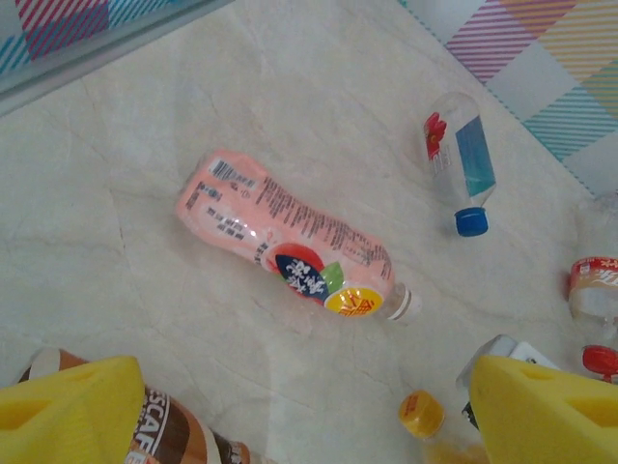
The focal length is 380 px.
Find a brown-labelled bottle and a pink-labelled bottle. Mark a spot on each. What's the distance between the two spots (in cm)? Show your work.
Brown-labelled bottle: pixel (164, 435), depth ≈ 20.1 cm
Pink-labelled bottle: pixel (290, 242), depth ≈ 27.2 cm
Difference across the image ≈ 12.0 cm
Depth difference = 27.2 − 20.1 = 7.1 cm
Total distance = √(difference across the image² + depth difference²) = √(12.0² + 7.1²) = 13.9 cm
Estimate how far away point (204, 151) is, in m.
0.335
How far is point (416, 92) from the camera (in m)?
0.494
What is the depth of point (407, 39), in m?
0.531
